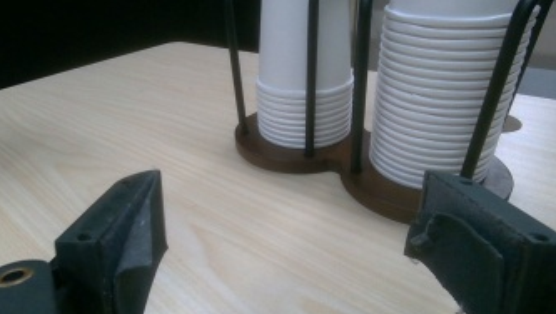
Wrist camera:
So how far away from us is the dark cup holder at [369, 181] in this picture? A rough figure will do.
roughly 0.24 m
So how far away from us is the spot at pixel [104, 42] in this picture? A rough figure will do.
roughly 0.95 m
So how far away from us is the spot at pixel [403, 119] in this picture? A rough figure will do.
roughly 0.21 m
So how far away from us is the spot at pixel [92, 127] in this picture? A rough figure will do.
roughly 0.35 m
